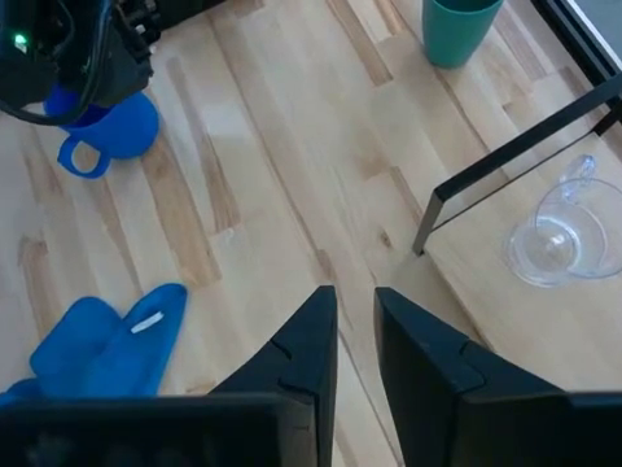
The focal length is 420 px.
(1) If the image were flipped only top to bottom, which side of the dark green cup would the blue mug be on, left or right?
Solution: left
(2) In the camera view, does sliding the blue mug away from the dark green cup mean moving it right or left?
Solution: left
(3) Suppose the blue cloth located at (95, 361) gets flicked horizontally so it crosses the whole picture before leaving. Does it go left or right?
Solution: right
